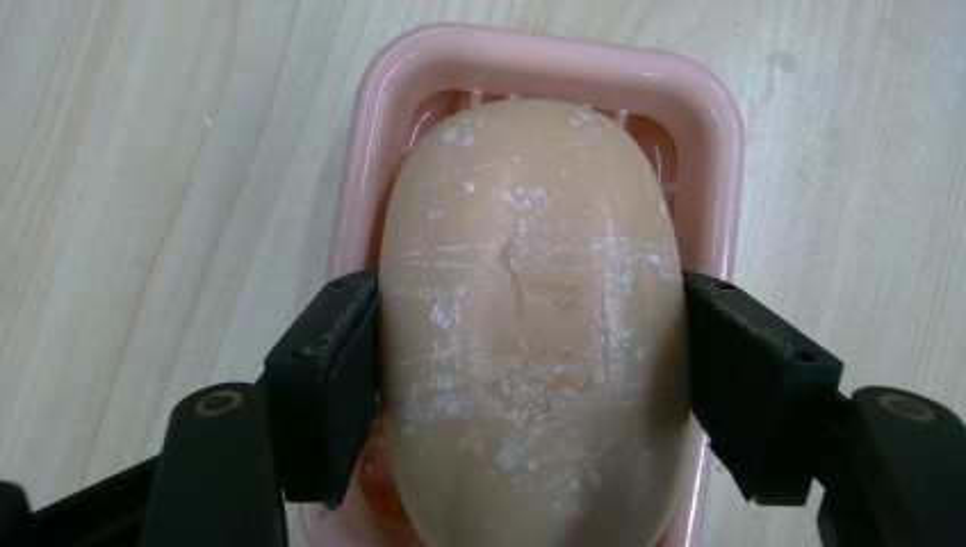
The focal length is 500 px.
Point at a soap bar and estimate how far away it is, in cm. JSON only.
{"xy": [534, 347], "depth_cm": 7.5}
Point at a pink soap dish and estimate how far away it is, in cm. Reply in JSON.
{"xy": [452, 67], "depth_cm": 11.4}
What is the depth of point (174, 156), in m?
0.140
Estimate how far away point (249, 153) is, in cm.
14.0
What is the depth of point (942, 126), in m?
0.139
